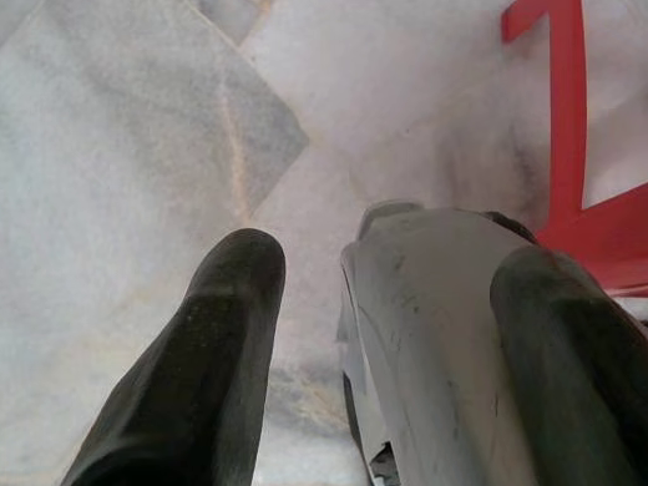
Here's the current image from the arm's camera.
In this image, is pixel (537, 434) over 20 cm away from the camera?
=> No.
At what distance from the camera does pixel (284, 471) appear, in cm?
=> 52.4 cm.
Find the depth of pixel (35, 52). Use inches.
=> 22.6 in.
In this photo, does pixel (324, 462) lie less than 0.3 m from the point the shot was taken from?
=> No.
